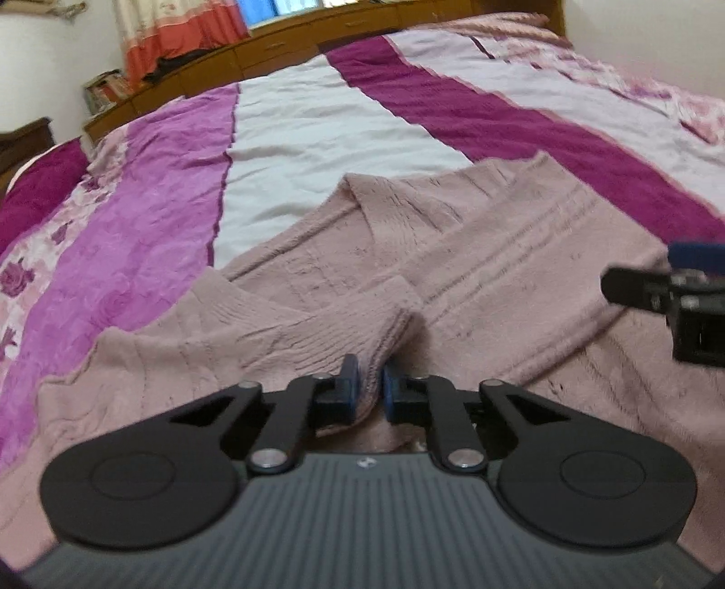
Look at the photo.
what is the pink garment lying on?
It's on the bed, on top of the striped cover.
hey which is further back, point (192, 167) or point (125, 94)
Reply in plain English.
Point (125, 94), I'd say.
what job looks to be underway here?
Folding or arranging a garment
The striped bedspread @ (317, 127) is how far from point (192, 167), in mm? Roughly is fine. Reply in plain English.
Straight line: 265 mm.
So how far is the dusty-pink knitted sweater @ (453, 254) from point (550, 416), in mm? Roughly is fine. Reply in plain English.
Estimated: 159 mm.
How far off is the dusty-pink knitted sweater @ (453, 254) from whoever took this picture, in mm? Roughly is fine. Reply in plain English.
I'd say 222 mm.
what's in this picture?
A black gripper is pinching part of a dusty-pink garment that lies on a bed with a purple, white and floral striped cover.
